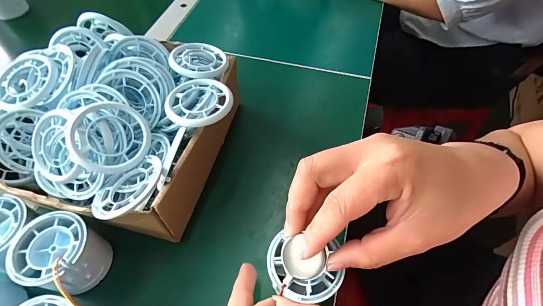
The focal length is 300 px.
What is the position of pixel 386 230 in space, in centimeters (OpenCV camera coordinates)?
(7.3, 4.9, 19.3)

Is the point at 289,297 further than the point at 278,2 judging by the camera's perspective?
No

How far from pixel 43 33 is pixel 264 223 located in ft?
1.869

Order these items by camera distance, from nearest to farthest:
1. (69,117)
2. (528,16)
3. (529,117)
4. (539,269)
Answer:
1. (539,269)
2. (69,117)
3. (528,16)
4. (529,117)

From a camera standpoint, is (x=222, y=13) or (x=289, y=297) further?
(x=222, y=13)

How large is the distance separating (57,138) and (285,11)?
0.462 m

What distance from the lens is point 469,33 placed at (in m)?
0.576

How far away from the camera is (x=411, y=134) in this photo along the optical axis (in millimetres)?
271

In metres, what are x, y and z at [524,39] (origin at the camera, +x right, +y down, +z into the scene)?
(0.436, -0.195, 0.521)

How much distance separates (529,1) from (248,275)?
1.899 feet

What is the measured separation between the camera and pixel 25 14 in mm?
522

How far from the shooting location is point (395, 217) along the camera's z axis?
189 millimetres

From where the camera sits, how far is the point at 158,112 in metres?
0.265

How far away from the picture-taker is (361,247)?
7.58 inches

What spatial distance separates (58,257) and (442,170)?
281mm

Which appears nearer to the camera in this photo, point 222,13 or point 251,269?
point 251,269

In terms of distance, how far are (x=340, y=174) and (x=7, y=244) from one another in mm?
253

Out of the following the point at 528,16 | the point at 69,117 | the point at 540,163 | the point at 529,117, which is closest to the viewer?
the point at 69,117

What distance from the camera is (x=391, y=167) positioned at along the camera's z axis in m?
0.174

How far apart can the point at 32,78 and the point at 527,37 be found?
70.9 cm

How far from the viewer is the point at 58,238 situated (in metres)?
0.239

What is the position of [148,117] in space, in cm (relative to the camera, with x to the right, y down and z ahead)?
(-11.1, -3.2, 27.2)

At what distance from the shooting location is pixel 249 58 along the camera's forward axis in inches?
16.56
